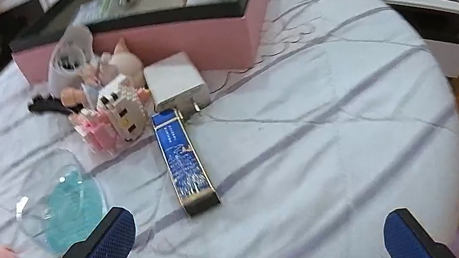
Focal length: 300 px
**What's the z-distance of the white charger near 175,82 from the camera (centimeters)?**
Approx. 21.0 centimeters

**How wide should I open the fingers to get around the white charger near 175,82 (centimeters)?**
Approx. 3.8 centimeters

